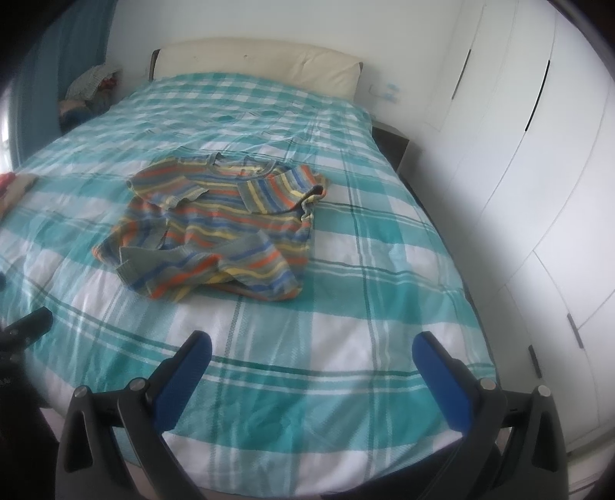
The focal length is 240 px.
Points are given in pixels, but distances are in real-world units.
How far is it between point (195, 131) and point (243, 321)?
0.79 m

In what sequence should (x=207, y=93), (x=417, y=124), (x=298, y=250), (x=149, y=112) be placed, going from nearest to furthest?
1. (x=298, y=250)
2. (x=149, y=112)
3. (x=207, y=93)
4. (x=417, y=124)

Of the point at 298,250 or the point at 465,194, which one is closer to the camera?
the point at 298,250

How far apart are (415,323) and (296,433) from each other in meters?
0.23

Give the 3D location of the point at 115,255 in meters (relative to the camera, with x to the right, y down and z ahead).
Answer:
(-0.298, -0.012, 0.272)

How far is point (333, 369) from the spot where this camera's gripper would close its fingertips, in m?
0.15

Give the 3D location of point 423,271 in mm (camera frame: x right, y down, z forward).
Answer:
(207, 15, 394)

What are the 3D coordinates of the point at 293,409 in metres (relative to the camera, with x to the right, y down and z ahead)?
(-0.016, 0.155, 0.216)

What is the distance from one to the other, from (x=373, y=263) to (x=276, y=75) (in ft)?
5.38

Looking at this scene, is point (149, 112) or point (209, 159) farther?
point (149, 112)

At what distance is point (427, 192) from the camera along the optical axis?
1.59m

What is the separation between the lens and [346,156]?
2.315 feet

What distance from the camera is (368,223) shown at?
45.7cm

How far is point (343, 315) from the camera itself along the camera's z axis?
11.98 inches

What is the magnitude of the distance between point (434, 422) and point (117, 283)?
461 millimetres

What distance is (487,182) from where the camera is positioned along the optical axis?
3.155ft

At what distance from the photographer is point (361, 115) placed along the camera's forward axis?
132.4 centimetres

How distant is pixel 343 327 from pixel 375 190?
39.7 cm

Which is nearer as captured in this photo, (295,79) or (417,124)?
(295,79)

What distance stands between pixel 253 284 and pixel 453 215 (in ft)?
4.70

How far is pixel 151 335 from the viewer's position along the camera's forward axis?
0.727 ft

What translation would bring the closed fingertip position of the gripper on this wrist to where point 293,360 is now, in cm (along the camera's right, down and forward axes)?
(-1.8, 7.4, 12.2)

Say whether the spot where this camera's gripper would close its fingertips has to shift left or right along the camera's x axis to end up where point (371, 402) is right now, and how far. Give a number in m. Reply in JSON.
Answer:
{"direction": "right", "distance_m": 0.071}

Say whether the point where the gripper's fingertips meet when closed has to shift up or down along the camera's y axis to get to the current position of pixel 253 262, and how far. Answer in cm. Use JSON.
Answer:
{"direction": "up", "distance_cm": 3.8}

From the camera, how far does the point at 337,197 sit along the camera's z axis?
1.658 feet

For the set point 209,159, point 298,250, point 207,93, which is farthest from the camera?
point 207,93

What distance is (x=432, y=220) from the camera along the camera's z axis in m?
1.50
